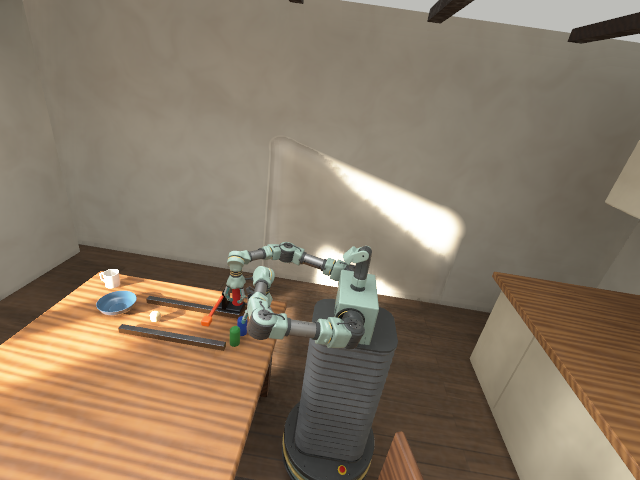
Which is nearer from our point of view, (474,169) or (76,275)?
(474,169)

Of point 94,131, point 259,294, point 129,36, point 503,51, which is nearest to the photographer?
point 259,294

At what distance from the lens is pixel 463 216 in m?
3.236

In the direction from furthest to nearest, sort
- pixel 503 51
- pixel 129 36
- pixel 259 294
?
pixel 129 36 → pixel 503 51 → pixel 259 294

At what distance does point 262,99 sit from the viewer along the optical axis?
2938mm

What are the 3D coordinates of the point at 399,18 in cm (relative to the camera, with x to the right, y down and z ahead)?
(63.6, -177.1, 257.6)

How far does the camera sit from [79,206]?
361.3 cm

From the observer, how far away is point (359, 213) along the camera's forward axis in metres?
3.329

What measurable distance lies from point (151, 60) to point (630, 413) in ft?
13.402

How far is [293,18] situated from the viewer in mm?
2644

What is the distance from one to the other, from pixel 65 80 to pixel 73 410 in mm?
3102

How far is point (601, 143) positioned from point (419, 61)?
1.767 meters

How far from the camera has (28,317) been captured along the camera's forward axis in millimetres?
2740

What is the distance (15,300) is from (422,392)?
3637mm

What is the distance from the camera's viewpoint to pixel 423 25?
8.466 feet

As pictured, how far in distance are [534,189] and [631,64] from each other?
1.131 metres

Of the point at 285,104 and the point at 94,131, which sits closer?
the point at 285,104

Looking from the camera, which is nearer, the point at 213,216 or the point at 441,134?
the point at 441,134

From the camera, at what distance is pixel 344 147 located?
3.054 metres

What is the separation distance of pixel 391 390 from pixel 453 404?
0.488 metres

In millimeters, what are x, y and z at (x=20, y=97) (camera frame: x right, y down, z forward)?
(-2561, -1218, 2755)

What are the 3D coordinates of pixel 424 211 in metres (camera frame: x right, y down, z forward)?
(1.055, -0.288, 3.252)

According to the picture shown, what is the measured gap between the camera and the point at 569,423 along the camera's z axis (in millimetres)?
1765
